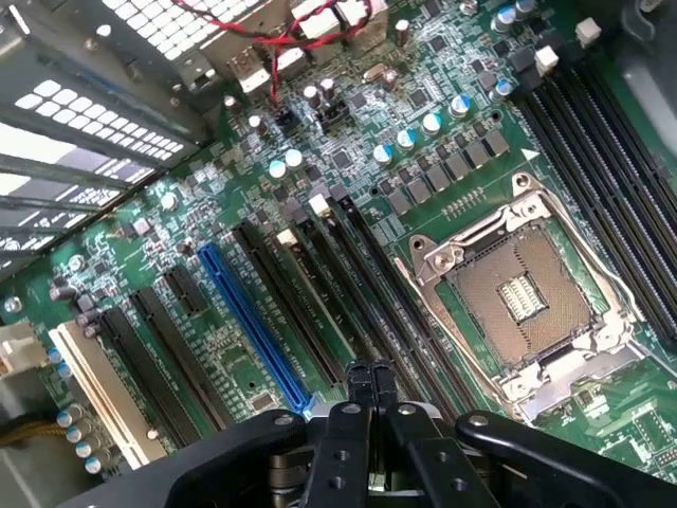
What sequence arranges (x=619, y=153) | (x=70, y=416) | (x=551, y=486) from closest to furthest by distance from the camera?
(x=551, y=486) < (x=619, y=153) < (x=70, y=416)

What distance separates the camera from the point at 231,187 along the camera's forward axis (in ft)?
0.670

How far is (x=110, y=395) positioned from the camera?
0.658ft

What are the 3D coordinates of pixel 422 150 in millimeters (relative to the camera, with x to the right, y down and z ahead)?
(40, -51, 197)

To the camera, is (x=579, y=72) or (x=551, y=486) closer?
(x=551, y=486)

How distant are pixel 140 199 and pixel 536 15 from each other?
0.209 m

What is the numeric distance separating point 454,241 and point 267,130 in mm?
104

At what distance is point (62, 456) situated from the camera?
0.208 m

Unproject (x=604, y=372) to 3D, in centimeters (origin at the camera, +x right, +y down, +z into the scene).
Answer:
(11.7, 5.0, 18.1)

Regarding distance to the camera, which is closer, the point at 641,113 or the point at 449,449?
the point at 449,449

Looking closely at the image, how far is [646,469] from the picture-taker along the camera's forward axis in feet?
0.645

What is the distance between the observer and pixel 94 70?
120 millimetres

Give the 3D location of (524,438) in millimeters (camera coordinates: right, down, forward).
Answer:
(43, 41, 94)

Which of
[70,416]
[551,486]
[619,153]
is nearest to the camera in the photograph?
[551,486]

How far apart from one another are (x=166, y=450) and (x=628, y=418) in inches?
8.97

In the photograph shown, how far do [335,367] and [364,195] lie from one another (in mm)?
84

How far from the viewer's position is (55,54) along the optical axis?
0.105 metres

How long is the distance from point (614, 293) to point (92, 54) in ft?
0.746

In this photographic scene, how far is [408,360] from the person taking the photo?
199 millimetres

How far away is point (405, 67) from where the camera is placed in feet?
0.641

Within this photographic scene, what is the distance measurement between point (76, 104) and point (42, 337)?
5.76 inches

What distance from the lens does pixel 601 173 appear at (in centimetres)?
18.7

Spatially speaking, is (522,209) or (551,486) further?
(522,209)
